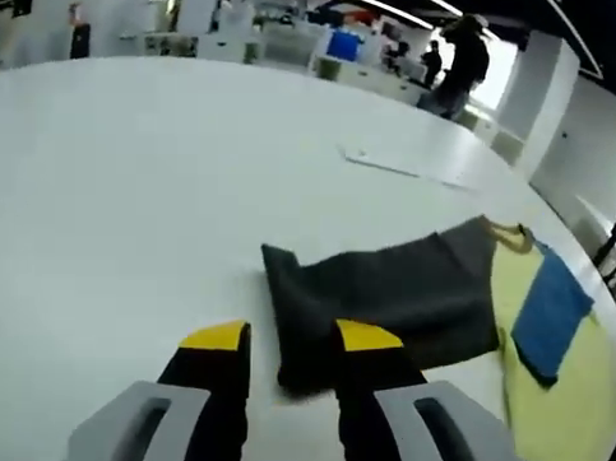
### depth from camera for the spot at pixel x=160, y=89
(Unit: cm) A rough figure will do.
It's roughly 43 cm from the lens.

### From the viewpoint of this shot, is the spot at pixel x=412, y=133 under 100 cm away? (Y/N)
Y.

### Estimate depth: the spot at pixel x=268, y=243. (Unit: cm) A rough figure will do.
Close to 21 cm.

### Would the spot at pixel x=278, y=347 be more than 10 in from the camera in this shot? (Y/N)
N.

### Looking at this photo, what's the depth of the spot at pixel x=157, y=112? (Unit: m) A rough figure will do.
Maybe 0.34 m.

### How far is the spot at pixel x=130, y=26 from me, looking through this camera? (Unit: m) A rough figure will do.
1.37 m or so.

